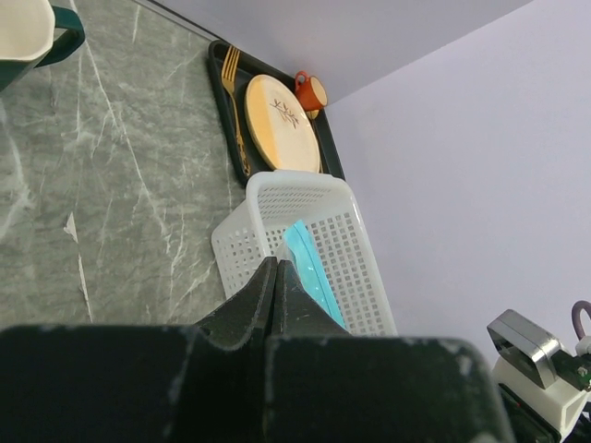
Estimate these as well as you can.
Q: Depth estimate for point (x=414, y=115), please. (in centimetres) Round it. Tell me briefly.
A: Point (x=414, y=115) has a depth from the camera of 78 centimetres.
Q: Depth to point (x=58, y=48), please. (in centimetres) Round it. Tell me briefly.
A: Point (x=58, y=48) lies at roughly 27 centimetres from the camera.
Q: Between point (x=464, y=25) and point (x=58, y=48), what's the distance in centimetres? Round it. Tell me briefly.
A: From point (x=464, y=25) to point (x=58, y=48) it is 70 centimetres.
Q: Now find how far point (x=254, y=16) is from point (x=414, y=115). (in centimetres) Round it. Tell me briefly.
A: The actual distance between point (x=414, y=115) and point (x=254, y=16) is close to 40 centimetres.
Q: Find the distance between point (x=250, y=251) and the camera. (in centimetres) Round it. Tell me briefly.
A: Point (x=250, y=251) sits 37 centimetres from the camera.
